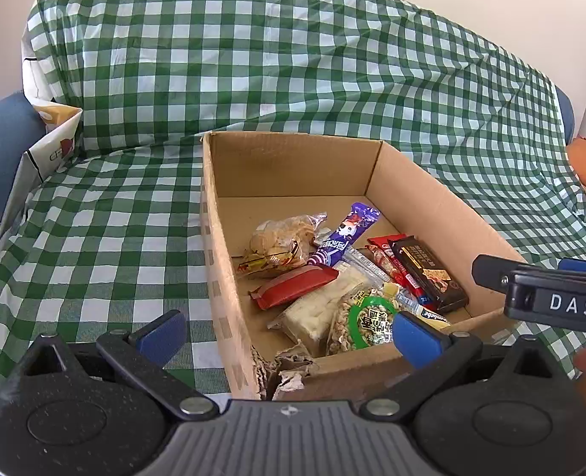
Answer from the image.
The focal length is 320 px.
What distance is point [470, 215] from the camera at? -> Roughly 33.3 centimeters from the viewpoint.
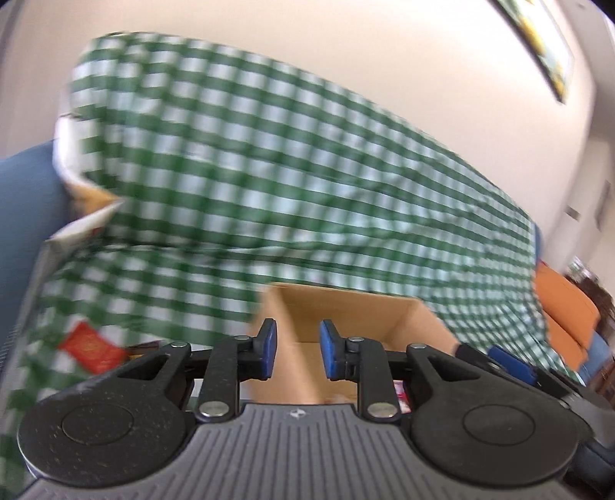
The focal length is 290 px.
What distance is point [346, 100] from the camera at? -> Roughly 56.4 centimeters from the viewpoint.
